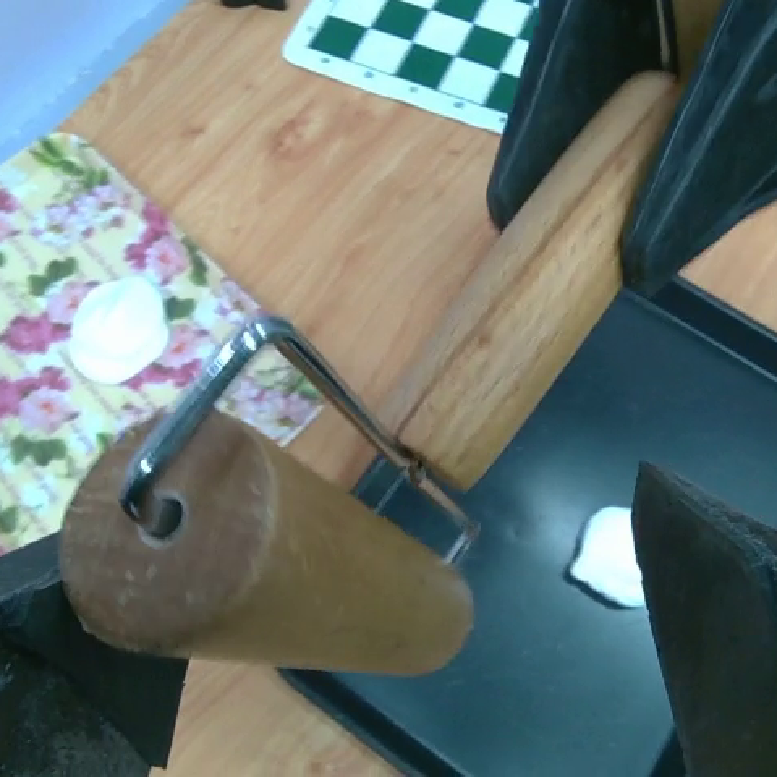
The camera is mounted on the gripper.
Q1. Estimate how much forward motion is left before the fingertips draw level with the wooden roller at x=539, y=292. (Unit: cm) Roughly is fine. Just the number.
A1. 1

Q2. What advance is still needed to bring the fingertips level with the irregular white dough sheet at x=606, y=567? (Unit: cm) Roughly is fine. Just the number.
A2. 10

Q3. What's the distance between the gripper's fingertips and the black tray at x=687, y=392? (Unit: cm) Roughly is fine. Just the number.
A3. 35

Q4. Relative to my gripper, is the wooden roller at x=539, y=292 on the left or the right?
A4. right

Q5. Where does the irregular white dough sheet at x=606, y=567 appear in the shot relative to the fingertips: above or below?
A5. below

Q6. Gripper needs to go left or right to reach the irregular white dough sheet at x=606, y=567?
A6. right

